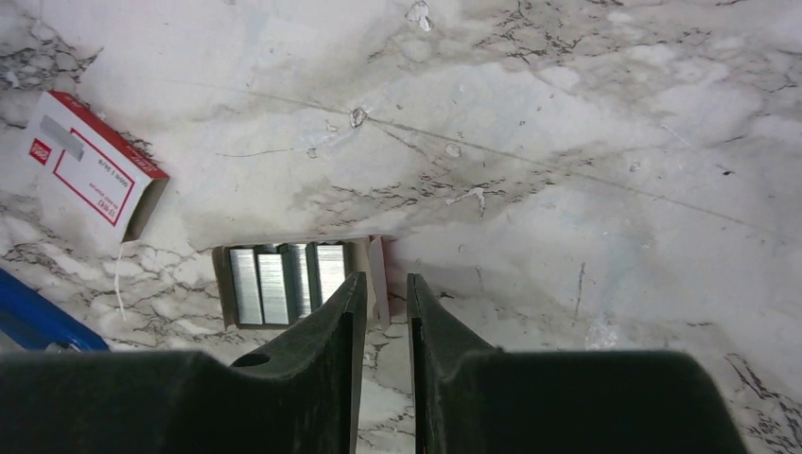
The thin white scrap at (477, 191) is on the left or the right of the end effector?
Right for the thin white scrap at (477, 191).
Operator check: the box at (95, 167) left or right of TCP?
Should be left.
What's the along-axis gap between the gripper tips and the thin white scrap at (477, 191)?
Still 0.034 meters.
Tell me how much farther the gripper must advance to line up with the box at (95, 167).
0.063 meters more.
